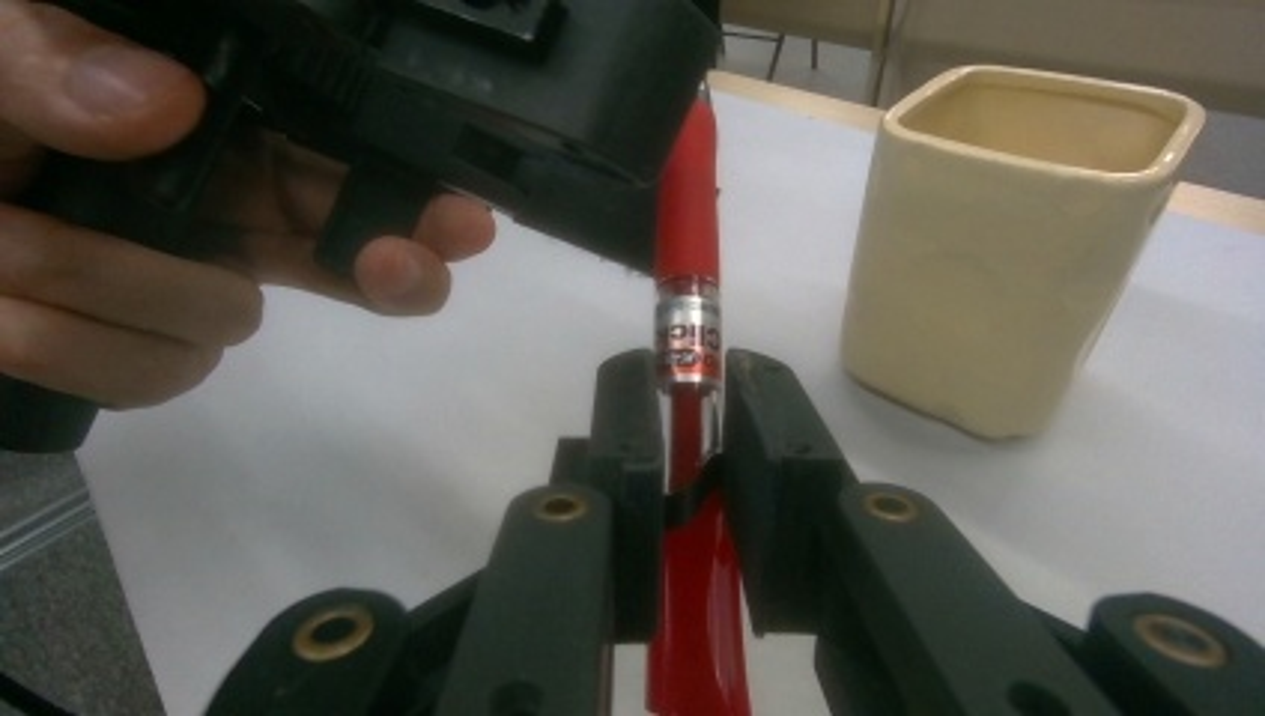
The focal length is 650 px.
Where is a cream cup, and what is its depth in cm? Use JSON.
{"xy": [1012, 237], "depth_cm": 19.6}
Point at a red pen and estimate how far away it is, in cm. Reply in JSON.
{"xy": [687, 269], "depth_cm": 9.5}
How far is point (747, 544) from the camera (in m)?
0.079
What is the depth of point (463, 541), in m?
0.231
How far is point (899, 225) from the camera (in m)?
0.219
